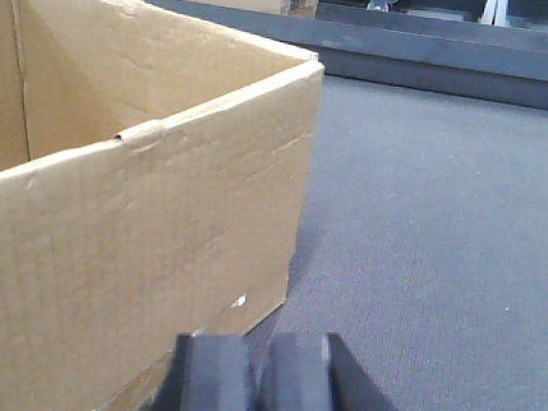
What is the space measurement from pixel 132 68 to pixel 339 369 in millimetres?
422

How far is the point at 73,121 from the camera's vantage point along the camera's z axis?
1.800ft

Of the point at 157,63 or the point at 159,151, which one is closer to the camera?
the point at 159,151

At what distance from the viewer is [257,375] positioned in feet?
1.287

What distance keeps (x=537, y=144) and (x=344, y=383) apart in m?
0.780

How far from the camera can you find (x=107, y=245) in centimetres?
27.7

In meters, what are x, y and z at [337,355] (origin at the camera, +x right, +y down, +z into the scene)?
(0.010, 0.025, 0.105)

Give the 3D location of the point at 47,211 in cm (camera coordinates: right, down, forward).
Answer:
(-8.8, 0.2, 24.4)

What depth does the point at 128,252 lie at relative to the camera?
290 millimetres

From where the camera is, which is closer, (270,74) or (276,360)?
(276,360)

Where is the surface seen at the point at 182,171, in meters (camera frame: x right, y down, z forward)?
(-0.044, -0.016, 0.299)

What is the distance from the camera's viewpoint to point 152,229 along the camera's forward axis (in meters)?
0.298

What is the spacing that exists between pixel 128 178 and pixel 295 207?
0.164m

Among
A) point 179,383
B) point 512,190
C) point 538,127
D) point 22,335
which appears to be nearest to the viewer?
point 179,383

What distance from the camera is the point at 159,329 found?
336 millimetres

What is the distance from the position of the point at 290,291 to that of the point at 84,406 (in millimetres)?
220

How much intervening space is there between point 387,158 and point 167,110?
338 millimetres

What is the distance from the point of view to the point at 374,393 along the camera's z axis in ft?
0.311

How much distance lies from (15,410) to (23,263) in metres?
0.075

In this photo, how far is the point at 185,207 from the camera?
31.3cm

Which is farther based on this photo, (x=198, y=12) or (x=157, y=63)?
(x=198, y=12)

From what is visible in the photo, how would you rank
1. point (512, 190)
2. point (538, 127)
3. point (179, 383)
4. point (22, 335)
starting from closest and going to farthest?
1. point (179, 383)
2. point (22, 335)
3. point (512, 190)
4. point (538, 127)

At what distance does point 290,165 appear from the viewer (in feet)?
1.265
